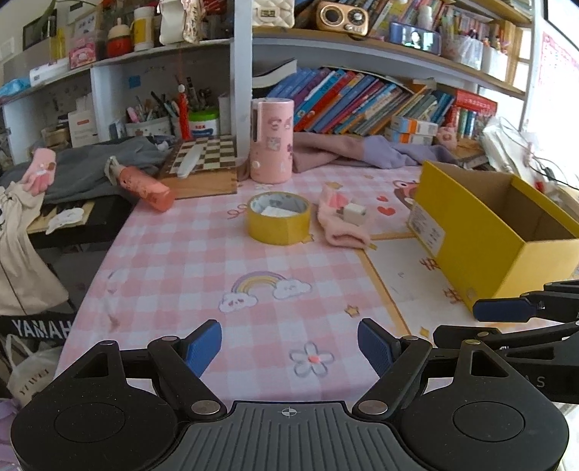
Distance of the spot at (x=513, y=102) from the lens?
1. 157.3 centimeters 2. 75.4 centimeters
2.
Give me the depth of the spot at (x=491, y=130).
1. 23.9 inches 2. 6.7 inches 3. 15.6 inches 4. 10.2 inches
1.
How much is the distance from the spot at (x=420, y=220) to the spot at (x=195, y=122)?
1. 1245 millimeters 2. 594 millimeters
2.
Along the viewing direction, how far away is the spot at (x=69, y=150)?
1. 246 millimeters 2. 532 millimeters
2.
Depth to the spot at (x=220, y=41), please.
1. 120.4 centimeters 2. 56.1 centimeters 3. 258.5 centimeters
2.
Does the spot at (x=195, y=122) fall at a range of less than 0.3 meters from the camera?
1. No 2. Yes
1.
